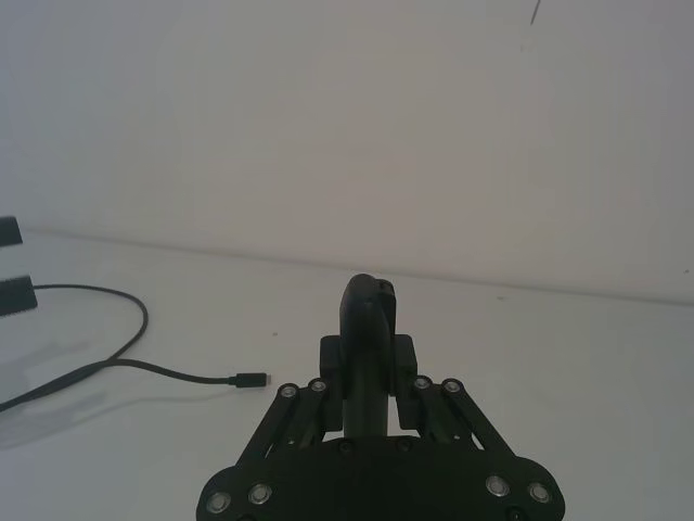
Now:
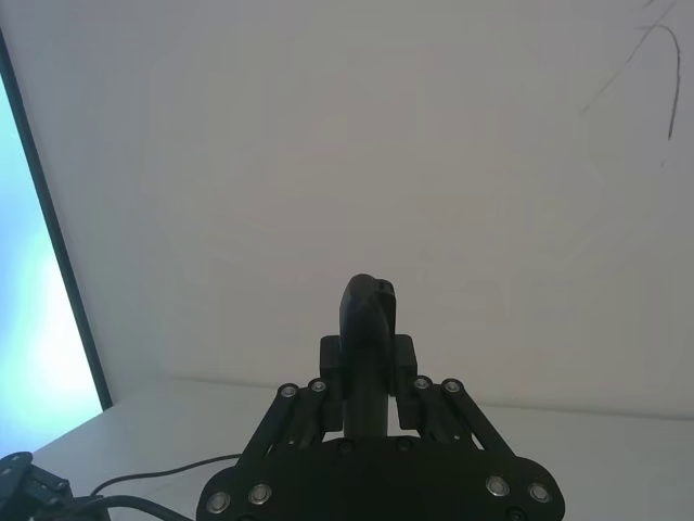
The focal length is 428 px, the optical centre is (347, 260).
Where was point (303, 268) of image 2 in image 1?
[157, 108]
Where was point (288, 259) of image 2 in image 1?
[140, 96]
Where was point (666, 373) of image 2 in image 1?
[483, 248]
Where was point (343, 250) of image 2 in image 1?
[204, 92]
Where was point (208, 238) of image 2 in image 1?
[36, 53]
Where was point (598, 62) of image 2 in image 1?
out of view
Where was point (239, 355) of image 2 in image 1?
[78, 203]
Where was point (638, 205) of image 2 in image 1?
[491, 88]
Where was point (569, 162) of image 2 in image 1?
[441, 31]
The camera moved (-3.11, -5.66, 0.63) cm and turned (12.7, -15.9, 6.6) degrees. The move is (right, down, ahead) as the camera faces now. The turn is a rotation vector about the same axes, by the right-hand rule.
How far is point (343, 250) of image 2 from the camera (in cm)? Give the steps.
In image 1: (204, 92)
Lens distortion: small
Without the rotation = (204, 92) rotated by (-12.7, 15.9, -6.6) degrees = (321, 209)
Disparity in y = 209 - 250 = -41 px
Pixels from centre = 209 - 260 = -51 px
Depth = (focal length * move down - pixels from centre * move ahead) / disparity = (428 * (-5.66) - (-51) * 0.63) / (-41) = (-2422.48 - (-32.13)) / (-41) = -2390.35 / (-41) = 58.3 cm
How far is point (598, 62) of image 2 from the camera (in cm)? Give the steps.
In image 1: out of view, so can't triangulate
Depth by eye: about 41.3 cm
